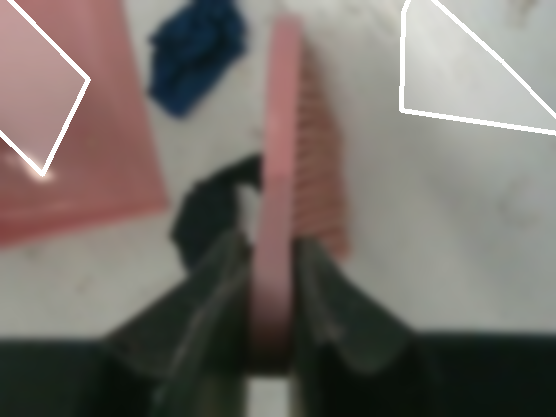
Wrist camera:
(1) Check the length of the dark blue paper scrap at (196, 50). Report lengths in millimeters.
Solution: Approx. 64 millimeters
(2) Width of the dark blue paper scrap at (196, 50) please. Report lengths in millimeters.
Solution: Approx. 38 millimeters
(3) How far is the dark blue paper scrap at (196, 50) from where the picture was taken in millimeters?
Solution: Approx. 274 millimeters
